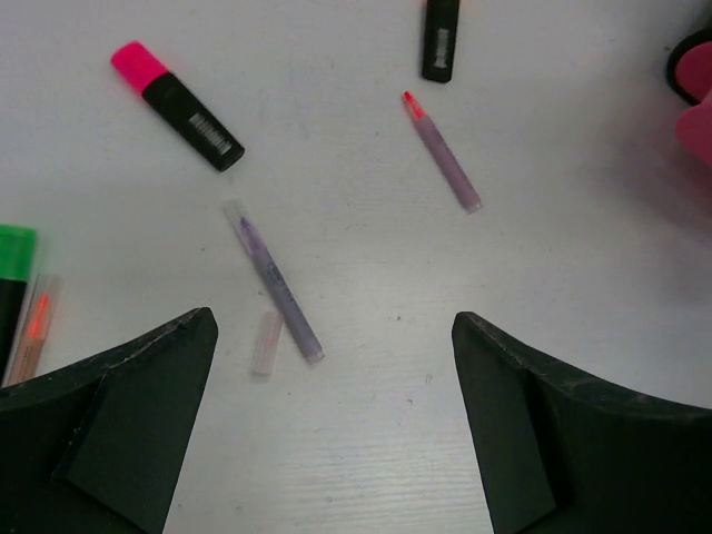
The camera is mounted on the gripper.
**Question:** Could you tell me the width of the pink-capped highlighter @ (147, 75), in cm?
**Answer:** 2.5 cm

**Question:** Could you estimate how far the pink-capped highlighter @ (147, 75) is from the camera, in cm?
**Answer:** 28.6 cm

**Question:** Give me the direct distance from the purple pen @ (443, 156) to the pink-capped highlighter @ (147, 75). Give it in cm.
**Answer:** 21.2 cm

